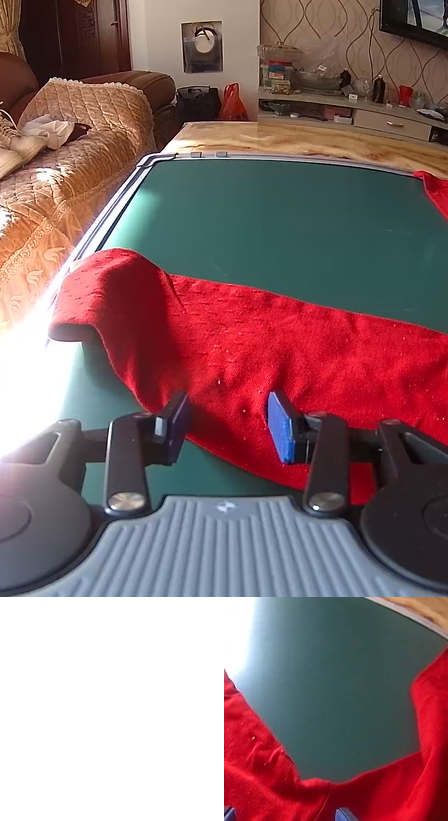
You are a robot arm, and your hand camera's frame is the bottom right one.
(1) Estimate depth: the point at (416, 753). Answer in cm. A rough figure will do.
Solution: 23 cm
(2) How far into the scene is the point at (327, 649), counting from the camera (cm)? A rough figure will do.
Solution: 32 cm
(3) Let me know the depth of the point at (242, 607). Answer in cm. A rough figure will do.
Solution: 38 cm
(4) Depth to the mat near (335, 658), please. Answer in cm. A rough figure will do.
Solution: 31 cm
